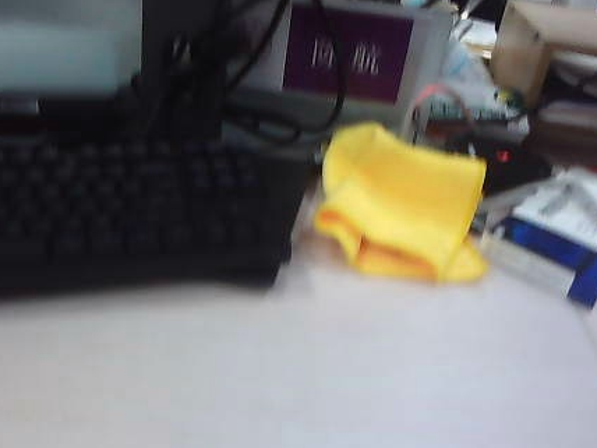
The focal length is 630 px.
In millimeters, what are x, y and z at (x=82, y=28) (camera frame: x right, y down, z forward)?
(-206, -187, 598)

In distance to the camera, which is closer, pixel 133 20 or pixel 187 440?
pixel 187 440

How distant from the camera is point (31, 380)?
0.360 meters

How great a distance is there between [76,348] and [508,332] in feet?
0.964

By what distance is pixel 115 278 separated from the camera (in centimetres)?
42.1

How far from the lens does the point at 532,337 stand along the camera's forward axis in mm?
455

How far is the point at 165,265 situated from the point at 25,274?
8.8 cm

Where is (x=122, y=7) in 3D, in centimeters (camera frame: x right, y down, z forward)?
(-16.6, -20.3, 58.9)

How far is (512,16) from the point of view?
775 mm

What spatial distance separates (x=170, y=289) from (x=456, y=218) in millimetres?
247

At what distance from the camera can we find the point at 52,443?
326 millimetres

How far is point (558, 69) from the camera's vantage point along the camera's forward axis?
667mm

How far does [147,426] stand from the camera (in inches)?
13.51

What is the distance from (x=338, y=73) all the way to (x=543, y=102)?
234mm

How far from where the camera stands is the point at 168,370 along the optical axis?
380 millimetres

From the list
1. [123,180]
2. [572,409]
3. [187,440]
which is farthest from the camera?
[123,180]

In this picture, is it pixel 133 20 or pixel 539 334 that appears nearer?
pixel 539 334

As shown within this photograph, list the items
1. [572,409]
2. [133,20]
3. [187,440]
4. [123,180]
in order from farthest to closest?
[133,20] > [123,180] > [572,409] > [187,440]

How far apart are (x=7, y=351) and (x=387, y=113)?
40.2 centimetres

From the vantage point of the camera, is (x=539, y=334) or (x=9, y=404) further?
(x=539, y=334)

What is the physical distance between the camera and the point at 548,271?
50.4 cm

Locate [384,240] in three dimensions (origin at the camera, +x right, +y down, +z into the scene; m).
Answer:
(0.066, 0.013, 0.494)

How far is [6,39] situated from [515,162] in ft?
1.661
